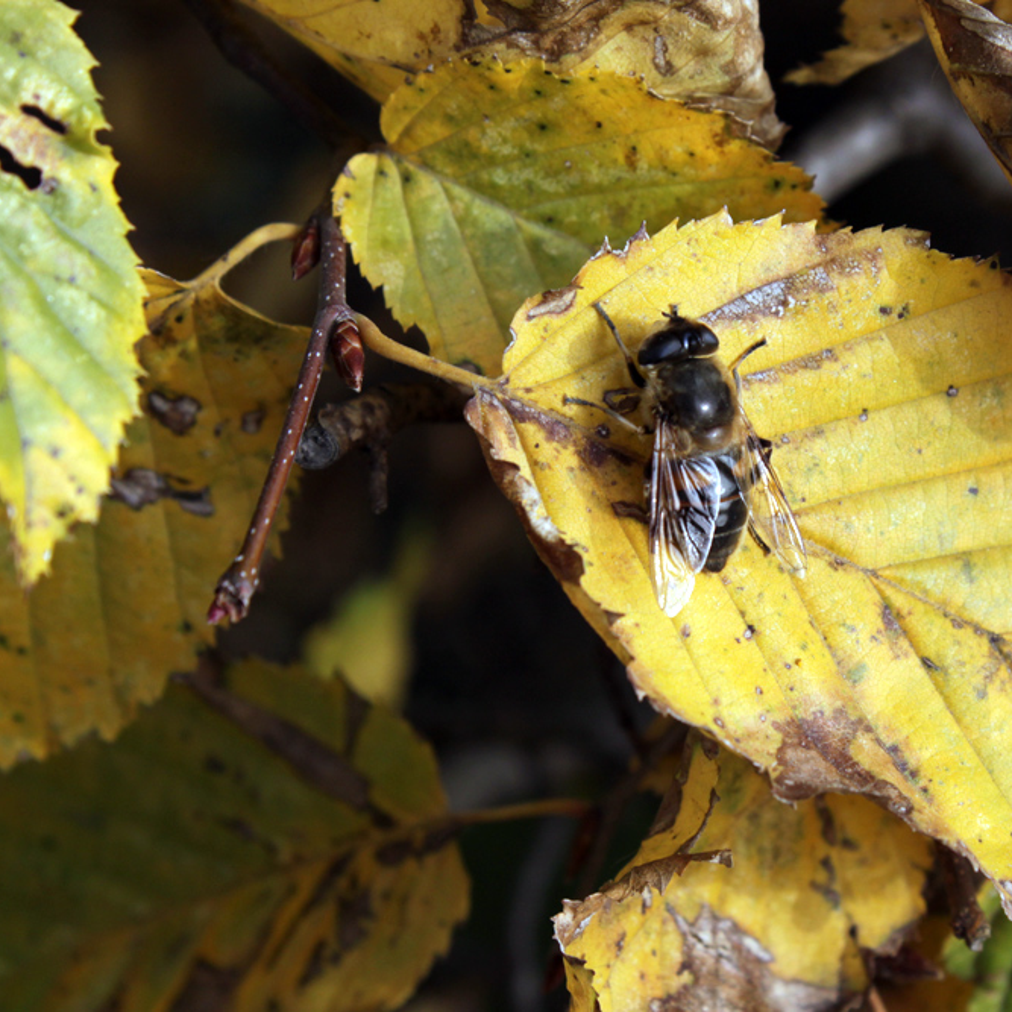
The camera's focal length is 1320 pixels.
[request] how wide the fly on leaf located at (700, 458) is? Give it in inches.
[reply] 0.3in.
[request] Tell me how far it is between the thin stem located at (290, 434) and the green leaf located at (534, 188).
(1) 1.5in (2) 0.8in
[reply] 2
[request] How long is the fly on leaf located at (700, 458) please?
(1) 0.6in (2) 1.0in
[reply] 1
